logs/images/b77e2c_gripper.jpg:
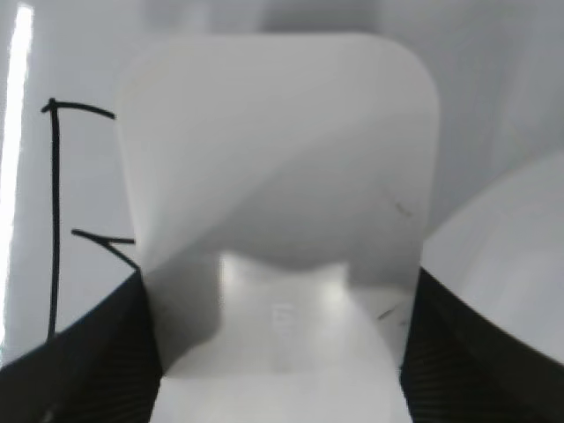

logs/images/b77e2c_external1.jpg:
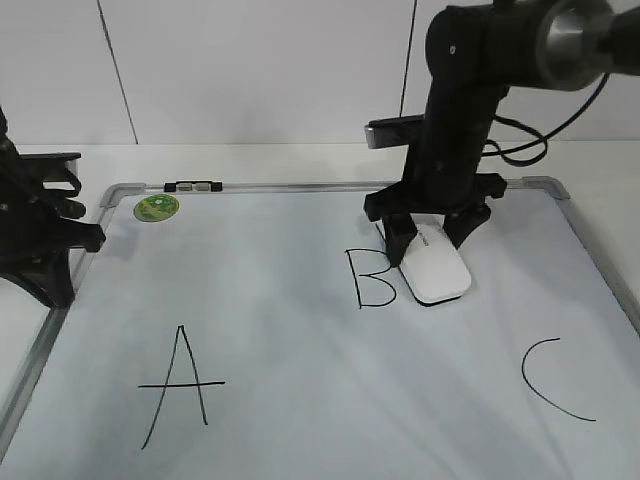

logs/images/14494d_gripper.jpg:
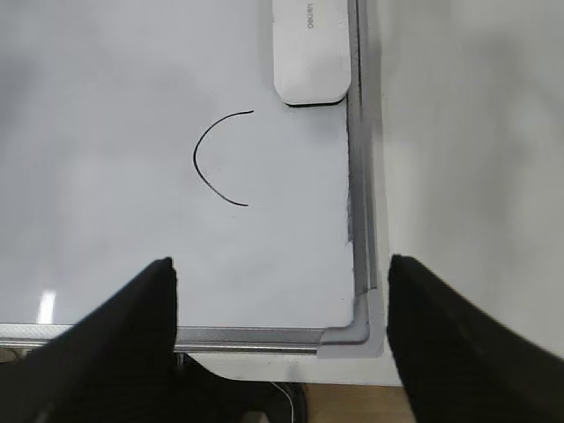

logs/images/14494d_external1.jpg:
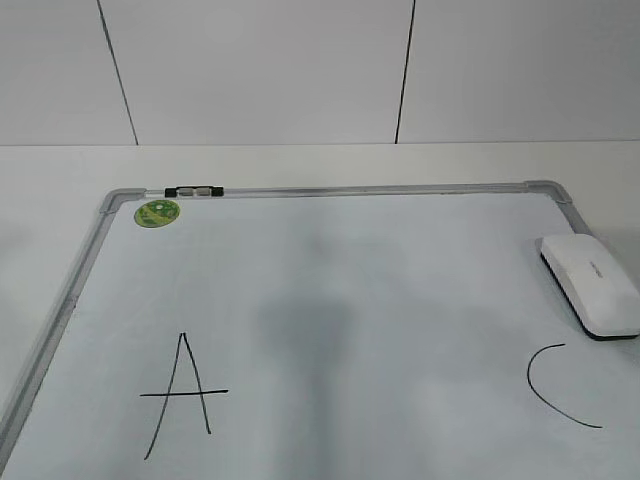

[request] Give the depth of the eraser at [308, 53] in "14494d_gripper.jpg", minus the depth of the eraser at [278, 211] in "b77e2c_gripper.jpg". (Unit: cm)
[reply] 26.5 cm
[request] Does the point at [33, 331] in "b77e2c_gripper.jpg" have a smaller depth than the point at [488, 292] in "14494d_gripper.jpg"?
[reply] Yes
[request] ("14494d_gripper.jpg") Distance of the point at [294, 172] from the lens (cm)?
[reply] Approx. 35.0 cm
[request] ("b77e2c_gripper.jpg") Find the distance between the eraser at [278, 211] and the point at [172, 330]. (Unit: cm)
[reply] Approx. 3.9 cm
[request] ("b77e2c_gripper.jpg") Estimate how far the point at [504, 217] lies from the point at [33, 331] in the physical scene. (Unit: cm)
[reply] Approx. 16.6 cm
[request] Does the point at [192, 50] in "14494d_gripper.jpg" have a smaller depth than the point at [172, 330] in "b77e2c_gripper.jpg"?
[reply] No
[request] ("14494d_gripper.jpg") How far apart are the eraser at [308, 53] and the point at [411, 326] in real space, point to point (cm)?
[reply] Approx. 29.2 cm
